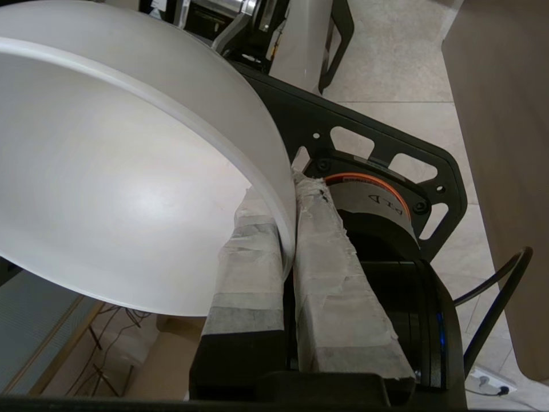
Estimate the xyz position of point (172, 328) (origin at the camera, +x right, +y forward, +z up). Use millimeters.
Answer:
(-512, 1824, -617)

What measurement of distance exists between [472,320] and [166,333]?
4.529 ft

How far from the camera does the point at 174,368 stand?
65.06 inches

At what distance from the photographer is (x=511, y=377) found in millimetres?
1707

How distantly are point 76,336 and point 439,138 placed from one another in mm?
1696

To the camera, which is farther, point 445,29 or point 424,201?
point 445,29

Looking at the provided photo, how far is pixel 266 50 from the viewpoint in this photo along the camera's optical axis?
0.907 meters

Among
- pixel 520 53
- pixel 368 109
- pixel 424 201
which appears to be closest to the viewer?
pixel 424 201

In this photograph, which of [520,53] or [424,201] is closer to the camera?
[424,201]

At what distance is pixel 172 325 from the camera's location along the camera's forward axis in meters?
1.829

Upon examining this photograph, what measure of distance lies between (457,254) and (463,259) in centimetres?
3.2

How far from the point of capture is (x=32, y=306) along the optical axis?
1.596 m

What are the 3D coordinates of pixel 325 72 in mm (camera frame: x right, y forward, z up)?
(113, 838, 300)

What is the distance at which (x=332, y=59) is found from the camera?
84.4 centimetres

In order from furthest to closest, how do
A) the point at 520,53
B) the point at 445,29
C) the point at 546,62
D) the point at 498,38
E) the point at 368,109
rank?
the point at 368,109, the point at 445,29, the point at 498,38, the point at 520,53, the point at 546,62

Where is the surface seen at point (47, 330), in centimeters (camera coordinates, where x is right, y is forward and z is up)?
(-101.1, 157.2, -55.3)

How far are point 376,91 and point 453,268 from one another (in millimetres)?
736

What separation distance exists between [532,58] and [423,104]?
2.055 ft

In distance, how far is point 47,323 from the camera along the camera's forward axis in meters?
1.586

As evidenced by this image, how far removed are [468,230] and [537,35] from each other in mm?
930

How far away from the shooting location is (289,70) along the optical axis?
76.5 centimetres

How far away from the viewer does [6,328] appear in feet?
4.978
